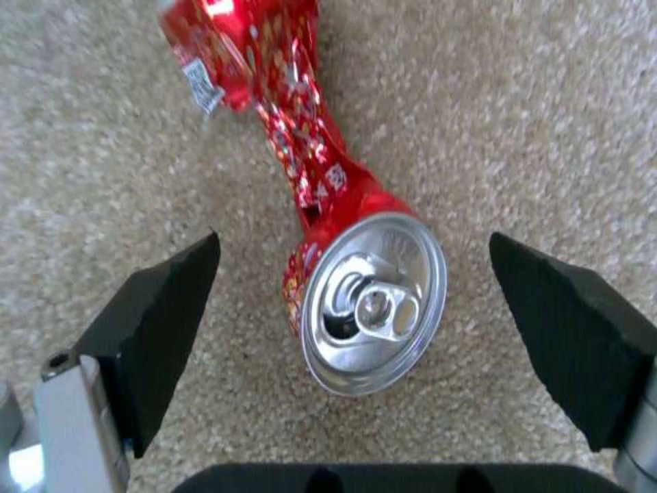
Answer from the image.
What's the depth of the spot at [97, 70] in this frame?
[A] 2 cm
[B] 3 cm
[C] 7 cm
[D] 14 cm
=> D
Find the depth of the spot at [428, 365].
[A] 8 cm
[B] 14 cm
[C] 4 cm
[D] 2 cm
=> B
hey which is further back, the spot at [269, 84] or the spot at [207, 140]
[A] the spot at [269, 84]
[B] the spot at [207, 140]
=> B
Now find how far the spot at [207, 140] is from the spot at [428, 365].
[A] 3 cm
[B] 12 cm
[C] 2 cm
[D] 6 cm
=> B
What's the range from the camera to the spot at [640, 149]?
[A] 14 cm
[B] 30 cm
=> A
